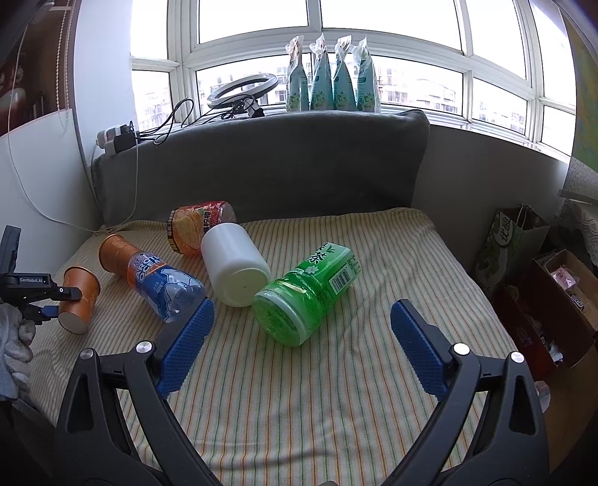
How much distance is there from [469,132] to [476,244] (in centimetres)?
32.5

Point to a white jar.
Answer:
(234,269)

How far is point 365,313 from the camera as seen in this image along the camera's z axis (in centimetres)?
24.0

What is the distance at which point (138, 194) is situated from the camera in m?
0.450

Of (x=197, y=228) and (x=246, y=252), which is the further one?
(x=197, y=228)

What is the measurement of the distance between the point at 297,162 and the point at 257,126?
104 mm

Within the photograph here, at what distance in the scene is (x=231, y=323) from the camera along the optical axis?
245 mm

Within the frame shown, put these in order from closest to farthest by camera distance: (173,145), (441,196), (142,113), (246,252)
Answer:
(246,252), (173,145), (441,196), (142,113)

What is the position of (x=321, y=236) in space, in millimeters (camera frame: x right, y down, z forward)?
(34, -1, 378)

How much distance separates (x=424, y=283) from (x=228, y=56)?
125.2cm

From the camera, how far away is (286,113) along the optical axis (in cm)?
40.8

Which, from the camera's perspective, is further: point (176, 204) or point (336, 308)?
point (176, 204)

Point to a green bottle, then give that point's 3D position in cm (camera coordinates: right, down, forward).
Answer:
(307, 292), at (0.6, 5.0, 20.4)

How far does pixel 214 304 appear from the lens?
0.891 feet

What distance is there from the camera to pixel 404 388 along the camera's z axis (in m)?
0.160

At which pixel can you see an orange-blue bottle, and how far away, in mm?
(165, 284), 214 mm

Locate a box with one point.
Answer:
(553, 292)

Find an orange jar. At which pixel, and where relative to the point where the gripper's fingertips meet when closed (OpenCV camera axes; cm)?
(198, 228), offset (-14.8, -4.8, 18.1)

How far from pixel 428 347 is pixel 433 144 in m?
0.457

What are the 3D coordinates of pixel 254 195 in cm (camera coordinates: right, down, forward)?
(-9.2, -8.2, 45.5)

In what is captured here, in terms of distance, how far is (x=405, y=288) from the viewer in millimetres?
264

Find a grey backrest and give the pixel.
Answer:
[262,168]

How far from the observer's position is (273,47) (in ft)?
2.767
